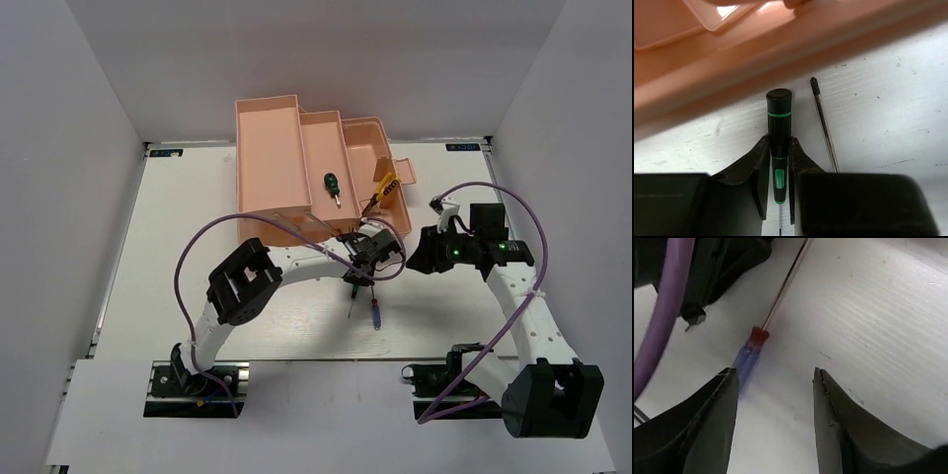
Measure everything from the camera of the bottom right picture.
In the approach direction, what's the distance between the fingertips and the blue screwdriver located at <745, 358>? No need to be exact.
10 cm.
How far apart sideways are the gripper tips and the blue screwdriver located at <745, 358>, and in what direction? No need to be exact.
Left: 3 cm.
